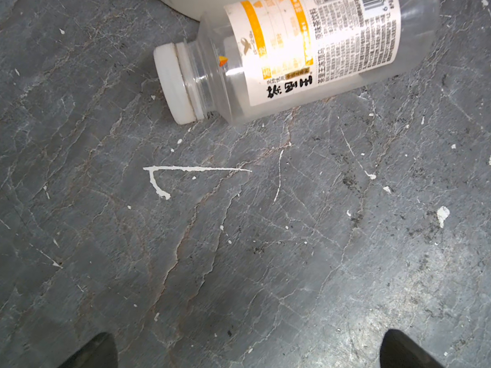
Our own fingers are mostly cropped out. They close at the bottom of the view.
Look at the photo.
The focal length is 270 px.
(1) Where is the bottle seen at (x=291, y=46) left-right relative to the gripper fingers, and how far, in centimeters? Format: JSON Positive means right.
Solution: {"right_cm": 2.2}
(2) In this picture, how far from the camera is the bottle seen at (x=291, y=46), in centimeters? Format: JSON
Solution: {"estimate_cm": 13.2}
